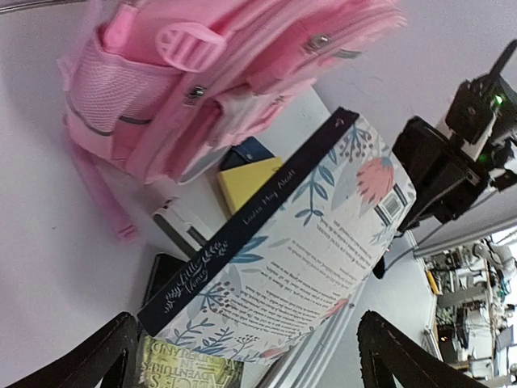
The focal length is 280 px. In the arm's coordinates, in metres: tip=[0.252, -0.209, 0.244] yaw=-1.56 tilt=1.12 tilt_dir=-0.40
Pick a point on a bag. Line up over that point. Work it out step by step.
Bag: at (171, 82)
Where the gripper would land: (170, 326)
Error right in the picture ≈ -0.035 m
Error up in the picture ≈ 0.164 m
Picture right, in the arm's axes = (cos(yaw), sin(yaw)) = (cos(-1.56), sin(-1.56)) = (0.011, -1.000)
Picture up, in the arm's axes = (-sin(yaw), cos(yaw)) = (1.000, 0.011)
Move = error right × picture right + error up × picture up = -0.035 × (0.011, -1.000) + 0.164 × (1.000, 0.011) = (0.164, 0.037) m
New position = tip + move = (0.252, -0.209) + (0.164, 0.037) = (0.416, -0.172) m
Distance to move = √(0.164² + 0.037²) = 0.168 m
Already lined up (within 0.02 m)? 0.168 ≥ 0.02, so no
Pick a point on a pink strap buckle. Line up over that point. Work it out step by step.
Pink strap buckle: at (189, 46)
Where the gripper would land: (170, 326)
Error right in the picture ≈ -0.042 m (as if seen from straight overhead; perspective puts the point's pixel right of the landing spot)
Error up in the picture ≈ 0.150 m
Picture right, in the arm's axes = (cos(yaw), sin(yaw)) = (cos(-1.56), sin(-1.56)) = (0.011, -1.000)
Picture up, in the arm's axes = (-sin(yaw), cos(yaw)) = (1.000, 0.011)
Move = error right × picture right + error up × picture up = -0.042 × (0.011, -1.000) + 0.150 × (1.000, 0.011) = (0.150, 0.044) m
New position = tip + move = (0.252, -0.209) + (0.150, 0.044) = (0.402, -0.165) m
Distance to move = √(0.150² + 0.044²) = 0.156 m
Already lined up (within 0.02 m)? 0.156 ≥ 0.02, so no
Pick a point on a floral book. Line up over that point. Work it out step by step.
Floral book: at (284, 264)
Where the gripper would land: (170, 326)
Error right in the picture ≈ 0.054 m
Error up in the picture ≈ 0.041 m
Picture right, in the arm's axes = (cos(yaw), sin(yaw)) = (cos(-1.56), sin(-1.56)) = (0.011, -1.000)
Picture up, in the arm's axes = (-sin(yaw), cos(yaw)) = (1.000, 0.011)
Move = error right × picture right + error up × picture up = 0.054 × (0.011, -1.000) + 0.041 × (1.000, 0.011) = (0.042, -0.054) m
New position = tip + move = (0.252, -0.209) + (0.042, -0.054) = (0.294, -0.263) m
Distance to move = √(0.042² + (-0.054)²) = 0.068 m
Already lined up (within 0.02 m)? 0.068 ≥ 0.02, so no
